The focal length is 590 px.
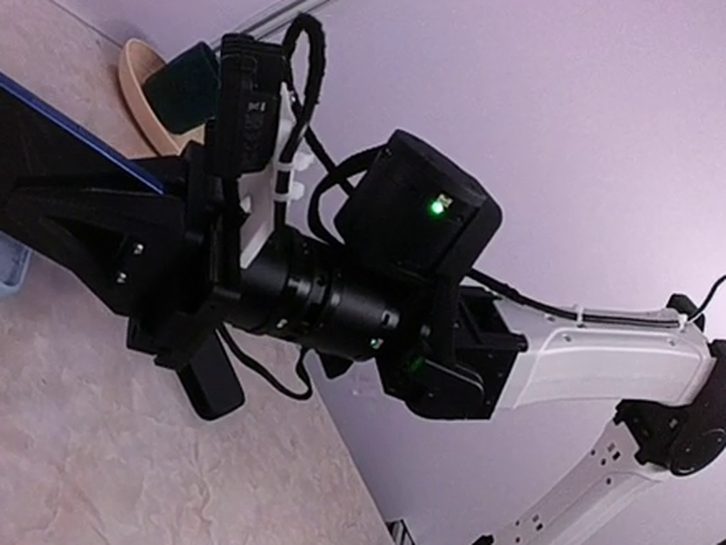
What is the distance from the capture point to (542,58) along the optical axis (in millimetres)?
779

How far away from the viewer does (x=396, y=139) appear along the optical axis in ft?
0.939

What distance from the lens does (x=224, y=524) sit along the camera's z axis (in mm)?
358

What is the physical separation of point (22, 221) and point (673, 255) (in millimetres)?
779

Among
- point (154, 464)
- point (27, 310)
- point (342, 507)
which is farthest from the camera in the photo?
point (342, 507)

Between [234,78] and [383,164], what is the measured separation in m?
0.103

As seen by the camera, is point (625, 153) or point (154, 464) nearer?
point (154, 464)

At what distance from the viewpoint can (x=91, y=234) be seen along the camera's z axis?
0.243 meters

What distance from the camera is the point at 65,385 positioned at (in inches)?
11.04

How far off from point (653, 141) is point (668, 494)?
50.2 cm

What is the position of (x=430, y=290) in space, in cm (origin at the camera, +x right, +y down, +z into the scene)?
(3.4, 0.9, 29.8)

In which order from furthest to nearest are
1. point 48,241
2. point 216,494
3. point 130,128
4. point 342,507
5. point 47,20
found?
point 342,507, point 130,128, point 47,20, point 216,494, point 48,241

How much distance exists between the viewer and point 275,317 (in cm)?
27.7

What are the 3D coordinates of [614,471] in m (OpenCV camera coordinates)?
(0.228, 0.172, 0.471)

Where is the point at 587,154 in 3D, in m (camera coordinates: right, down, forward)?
(0.312, -0.166, 0.766)

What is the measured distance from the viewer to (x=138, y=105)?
0.551 metres

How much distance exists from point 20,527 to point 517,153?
2.404 feet

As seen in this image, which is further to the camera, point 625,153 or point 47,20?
point 625,153

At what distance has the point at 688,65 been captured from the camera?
74.7cm

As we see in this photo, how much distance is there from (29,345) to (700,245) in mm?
807

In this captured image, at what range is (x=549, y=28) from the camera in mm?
779

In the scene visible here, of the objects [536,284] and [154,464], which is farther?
[536,284]

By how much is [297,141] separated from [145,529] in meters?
0.217
